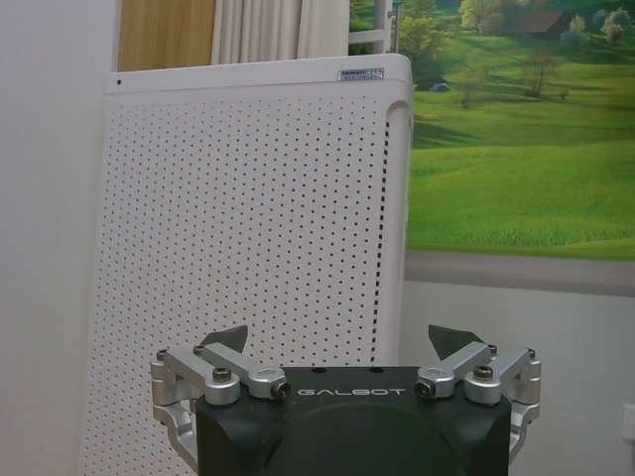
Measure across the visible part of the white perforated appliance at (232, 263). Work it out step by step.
Physical span ≈ 53.9 cm
Opposite edges: (97, 255), (402, 275)
Apparent span = √((402 - 97)² + (275 - 255)²) = 306 px
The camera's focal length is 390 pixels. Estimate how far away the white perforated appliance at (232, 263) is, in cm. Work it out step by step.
Distance = focal length × physical span / apparent span = 390 × 53.9 / 306 = 68.7 cm
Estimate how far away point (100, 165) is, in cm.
75.4
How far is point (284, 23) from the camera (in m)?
1.030
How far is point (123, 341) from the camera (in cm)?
68.1
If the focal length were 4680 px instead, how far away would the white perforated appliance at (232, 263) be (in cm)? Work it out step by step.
Distance = focal length × physical span / apparent span = 4680 × 53.9 / 306 = 824.4 cm
